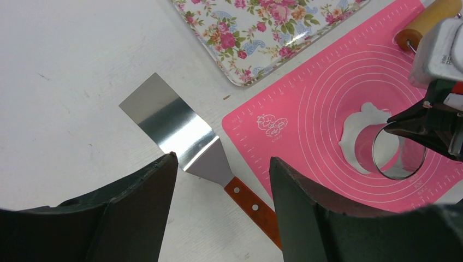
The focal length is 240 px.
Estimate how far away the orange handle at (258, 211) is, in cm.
27.4
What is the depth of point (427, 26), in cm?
34.9
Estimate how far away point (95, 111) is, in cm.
33.0
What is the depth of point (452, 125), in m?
0.178
